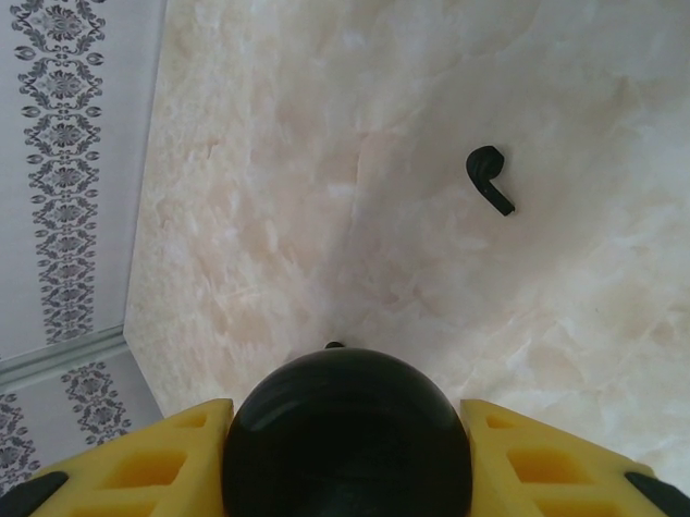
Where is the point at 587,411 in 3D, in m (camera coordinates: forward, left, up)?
(0.191, -0.110, -0.070)

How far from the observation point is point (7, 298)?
585mm

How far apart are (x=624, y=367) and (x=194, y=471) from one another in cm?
17.9

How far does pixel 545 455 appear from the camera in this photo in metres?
0.07

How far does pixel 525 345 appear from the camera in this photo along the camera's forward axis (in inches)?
8.12

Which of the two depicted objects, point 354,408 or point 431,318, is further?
point 431,318

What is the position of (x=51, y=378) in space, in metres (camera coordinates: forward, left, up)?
(0.721, 0.501, -0.205)

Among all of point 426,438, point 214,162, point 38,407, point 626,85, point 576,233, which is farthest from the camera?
point 38,407

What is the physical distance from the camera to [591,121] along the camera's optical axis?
0.17 m

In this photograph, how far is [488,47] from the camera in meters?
0.19

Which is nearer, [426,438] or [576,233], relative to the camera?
[426,438]

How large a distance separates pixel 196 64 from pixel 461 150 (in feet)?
0.87

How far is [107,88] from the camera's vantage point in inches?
17.34

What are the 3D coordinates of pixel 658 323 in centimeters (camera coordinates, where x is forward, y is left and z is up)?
(16.3, -12.2, -2.5)

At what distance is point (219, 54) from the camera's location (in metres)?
0.33

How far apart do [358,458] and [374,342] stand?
208 millimetres

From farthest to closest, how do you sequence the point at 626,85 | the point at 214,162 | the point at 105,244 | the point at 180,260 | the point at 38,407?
the point at 38,407, the point at 105,244, the point at 180,260, the point at 214,162, the point at 626,85

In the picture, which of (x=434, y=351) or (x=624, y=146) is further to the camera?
(x=434, y=351)

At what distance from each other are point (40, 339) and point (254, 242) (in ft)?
1.83

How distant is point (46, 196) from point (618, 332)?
573 millimetres

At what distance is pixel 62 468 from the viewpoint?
0.06m

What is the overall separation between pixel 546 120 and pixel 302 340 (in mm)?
240

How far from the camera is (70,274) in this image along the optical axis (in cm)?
61.8
